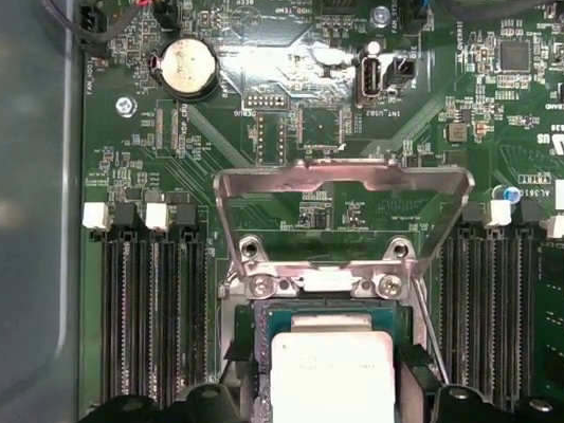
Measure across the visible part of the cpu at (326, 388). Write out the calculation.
Real span ≈ 4.1 cm
Edge pixels: (270, 388), (394, 388)
Span in the image = 394 - 270 = 124 px
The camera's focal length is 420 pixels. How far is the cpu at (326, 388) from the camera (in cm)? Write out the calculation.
Depth = focal length * real span / span in the image = 420 * 4.1 / 124 = 13.9 cm
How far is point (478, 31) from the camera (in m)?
0.16
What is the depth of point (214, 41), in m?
0.16
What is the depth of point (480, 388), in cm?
15.6
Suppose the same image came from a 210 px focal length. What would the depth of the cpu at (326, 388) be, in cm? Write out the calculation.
Depth = focal length * real span / span in the image = 210 * 4.1 / 124 = 6.9 cm
